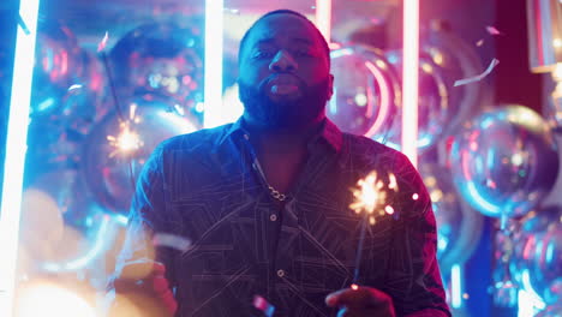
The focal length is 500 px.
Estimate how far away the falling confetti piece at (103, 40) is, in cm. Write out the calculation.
Opposite edges: (106, 31), (100, 52)
True span ≈ 8.6 cm
Span in pixels = √((106 − 100)² + (52 − 31)²) = 22 px
Depth = focal length × true span ÷ span in pixels = 500 × 8.6 ÷ 22 = 195.5 cm
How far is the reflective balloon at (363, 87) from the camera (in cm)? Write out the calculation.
Opposite edges: (364, 45), (364, 136)
True span ≈ 33.3 cm
Span in pixels = 136 − 45 = 91 px
Depth = focal length × true span ÷ span in pixels = 500 × 33.3 ÷ 91 = 183.0 cm
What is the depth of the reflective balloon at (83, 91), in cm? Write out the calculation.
Opposite edges: (103, 51), (69, 139)
True span ≈ 34.9 cm
Span in pixels = √((103 − 69)² + (139 − 51)²) = 94 px
Depth = focal length × true span ÷ span in pixels = 500 × 34.9 ÷ 94 = 185.6 cm
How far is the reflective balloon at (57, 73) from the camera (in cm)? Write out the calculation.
Opposite edges: (47, 19), (38, 115)
True span ≈ 34.7 cm
Span in pixels = √((47 − 38)² + (115 − 19)²) = 96 px
Depth = focal length × true span ÷ span in pixels = 500 × 34.7 ÷ 96 = 180.7 cm
